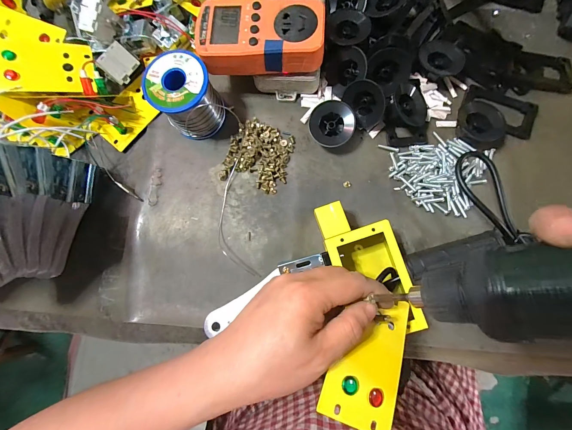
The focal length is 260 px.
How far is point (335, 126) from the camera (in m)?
0.282
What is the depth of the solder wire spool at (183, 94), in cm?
28.6
